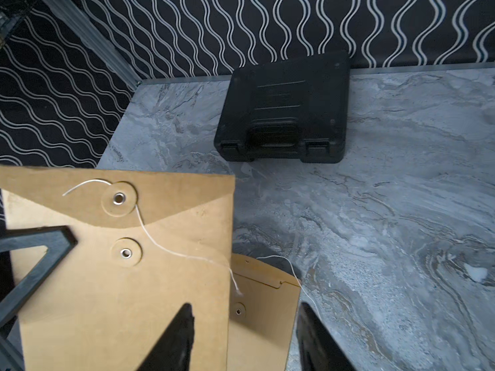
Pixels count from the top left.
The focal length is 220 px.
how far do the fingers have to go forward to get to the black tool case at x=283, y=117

345 mm more.

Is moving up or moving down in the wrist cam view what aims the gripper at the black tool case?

Looks like up.

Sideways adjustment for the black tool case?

63 mm right, more or less.

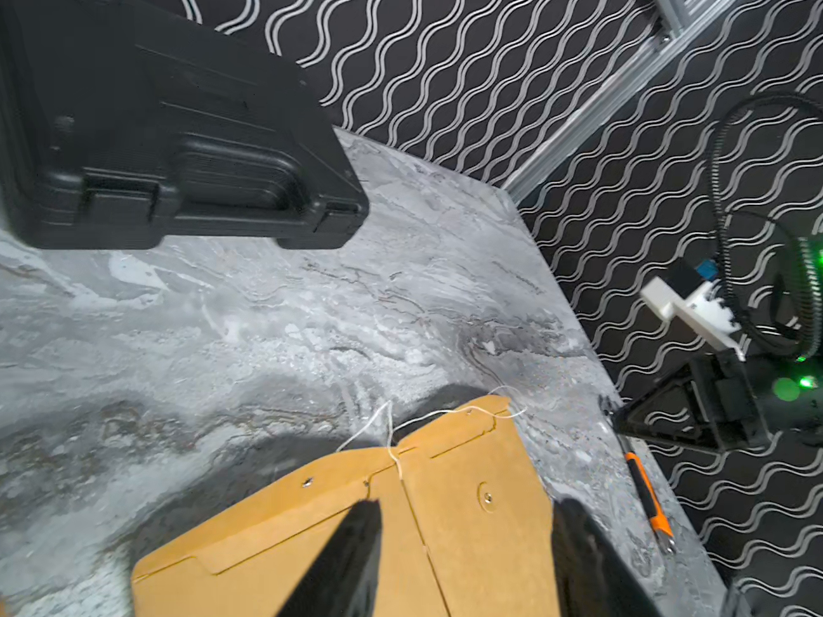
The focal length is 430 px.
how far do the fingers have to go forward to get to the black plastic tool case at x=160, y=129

216 mm more.

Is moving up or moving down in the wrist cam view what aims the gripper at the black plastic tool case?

Looks like up.

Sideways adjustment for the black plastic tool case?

194 mm left, more or less.

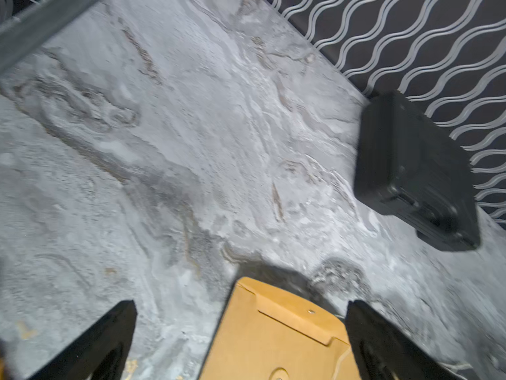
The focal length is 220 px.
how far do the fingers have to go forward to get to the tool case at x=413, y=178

232 mm more.

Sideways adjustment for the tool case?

246 mm right, more or less.

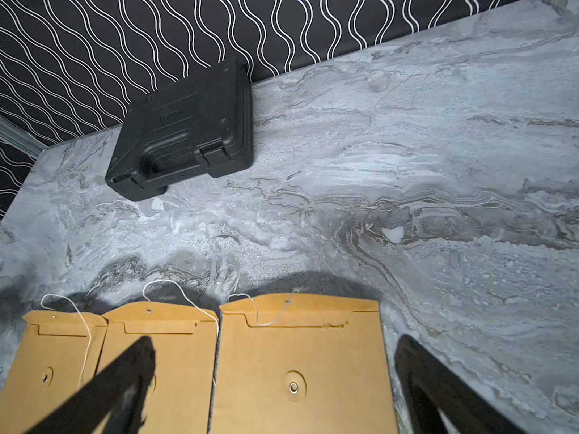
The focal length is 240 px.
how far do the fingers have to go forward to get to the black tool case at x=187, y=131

311 mm more.

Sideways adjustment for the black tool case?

136 mm left, more or less.

